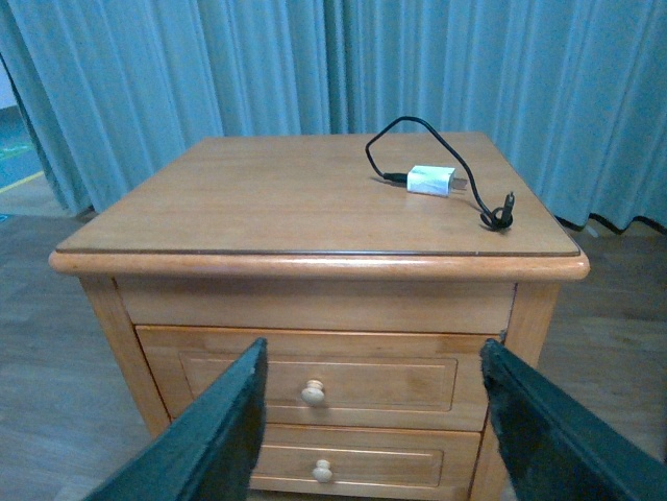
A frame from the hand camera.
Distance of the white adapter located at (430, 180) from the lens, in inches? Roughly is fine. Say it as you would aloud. eighteen inches
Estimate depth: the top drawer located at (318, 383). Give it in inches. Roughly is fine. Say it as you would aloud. seventeen inches
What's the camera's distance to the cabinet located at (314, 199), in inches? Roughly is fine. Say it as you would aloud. eighteen inches
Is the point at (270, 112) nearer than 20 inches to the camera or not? no
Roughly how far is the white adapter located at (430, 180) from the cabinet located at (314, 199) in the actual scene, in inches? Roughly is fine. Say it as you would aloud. five inches
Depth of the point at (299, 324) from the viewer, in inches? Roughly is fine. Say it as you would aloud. sixteen inches
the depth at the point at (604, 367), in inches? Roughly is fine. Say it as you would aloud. thirty-four inches
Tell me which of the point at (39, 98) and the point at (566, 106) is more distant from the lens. the point at (39, 98)
